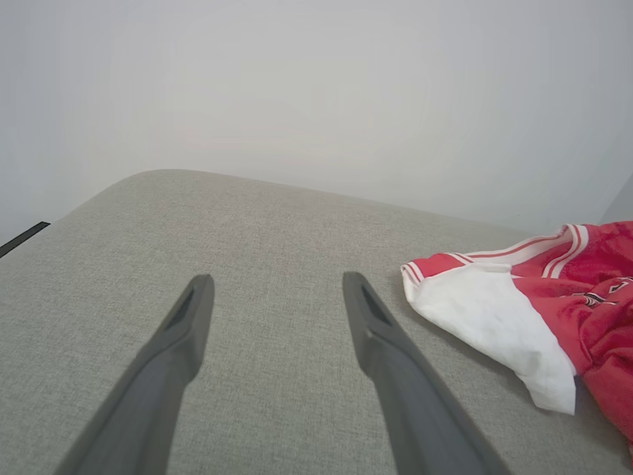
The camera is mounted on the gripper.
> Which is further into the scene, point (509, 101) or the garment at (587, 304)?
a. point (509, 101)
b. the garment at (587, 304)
a
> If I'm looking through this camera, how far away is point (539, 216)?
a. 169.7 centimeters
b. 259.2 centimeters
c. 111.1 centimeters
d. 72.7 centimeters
d
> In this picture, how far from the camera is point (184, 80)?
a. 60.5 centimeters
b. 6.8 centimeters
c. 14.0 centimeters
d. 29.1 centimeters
a
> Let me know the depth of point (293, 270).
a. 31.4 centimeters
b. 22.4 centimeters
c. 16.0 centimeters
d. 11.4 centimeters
a
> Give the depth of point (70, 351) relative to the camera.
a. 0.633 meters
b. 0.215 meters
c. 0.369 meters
b
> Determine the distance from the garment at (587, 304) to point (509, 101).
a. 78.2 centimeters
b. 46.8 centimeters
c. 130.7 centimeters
b
